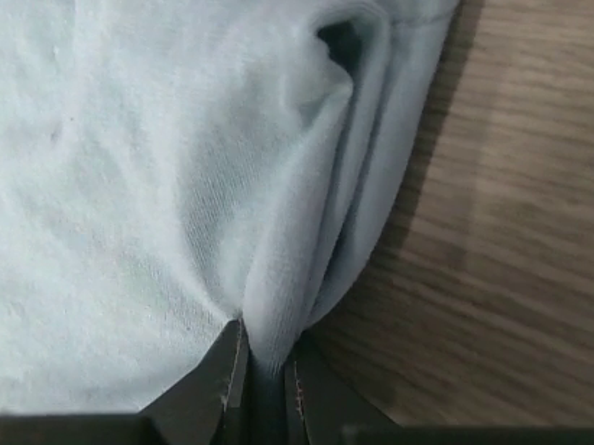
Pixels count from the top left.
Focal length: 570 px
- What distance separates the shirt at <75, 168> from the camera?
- 16.1cm
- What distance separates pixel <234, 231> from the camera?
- 13.3cm
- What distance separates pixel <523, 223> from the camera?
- 11.1cm
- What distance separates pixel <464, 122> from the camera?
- 11.6cm
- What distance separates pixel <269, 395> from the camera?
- 11.9cm
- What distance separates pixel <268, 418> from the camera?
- 11.9cm
